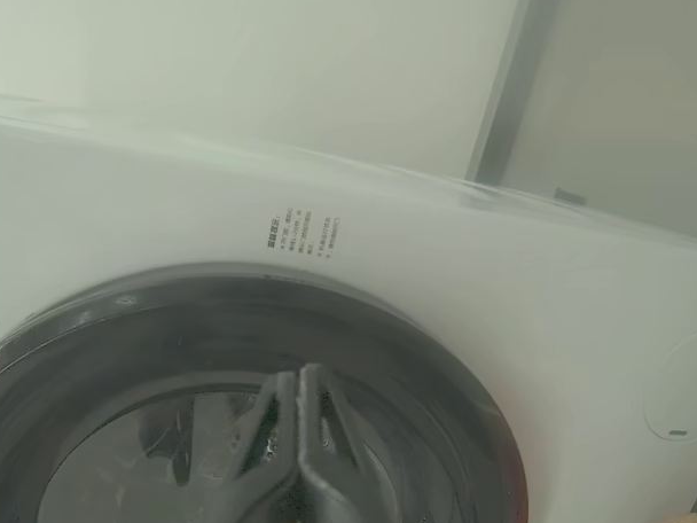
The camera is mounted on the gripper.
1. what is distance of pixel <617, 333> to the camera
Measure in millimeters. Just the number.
456
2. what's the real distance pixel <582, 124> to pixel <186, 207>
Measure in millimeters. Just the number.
679
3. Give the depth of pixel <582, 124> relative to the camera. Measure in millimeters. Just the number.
851
